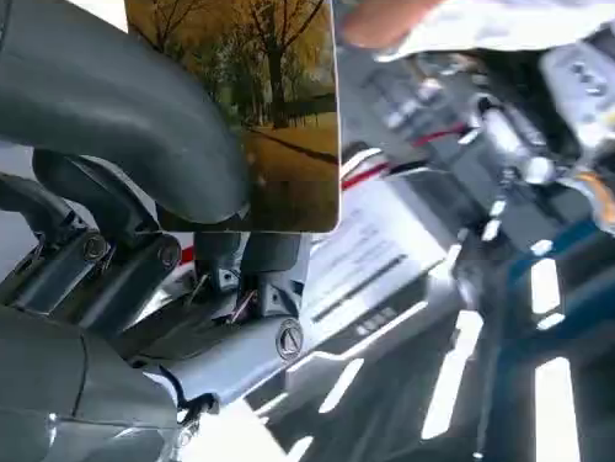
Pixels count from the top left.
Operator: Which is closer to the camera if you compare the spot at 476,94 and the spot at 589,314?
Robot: the spot at 476,94
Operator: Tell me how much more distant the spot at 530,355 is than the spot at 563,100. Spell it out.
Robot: two hundred twenty-one centimetres
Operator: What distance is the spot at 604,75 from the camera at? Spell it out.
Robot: one hundred eighty-five centimetres
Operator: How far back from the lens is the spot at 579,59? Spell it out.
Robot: one hundred eighty-seven centimetres
